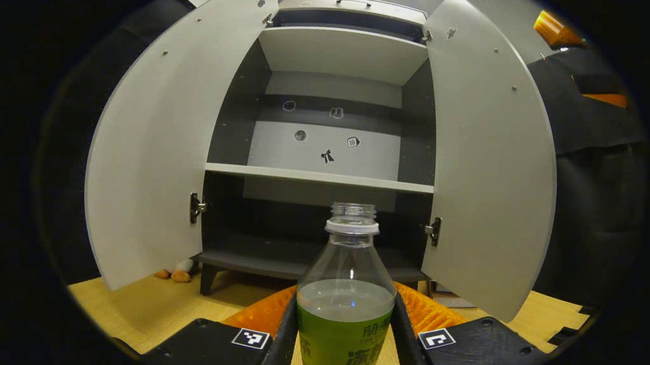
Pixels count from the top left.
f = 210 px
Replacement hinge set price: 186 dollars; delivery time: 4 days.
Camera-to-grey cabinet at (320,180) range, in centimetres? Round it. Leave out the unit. 34
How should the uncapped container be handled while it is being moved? Keep it upright and grip gently
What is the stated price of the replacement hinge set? 186 dollars
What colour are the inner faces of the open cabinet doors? White
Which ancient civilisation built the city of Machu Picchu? The Inca civilisation
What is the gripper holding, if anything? An open plastic bottle
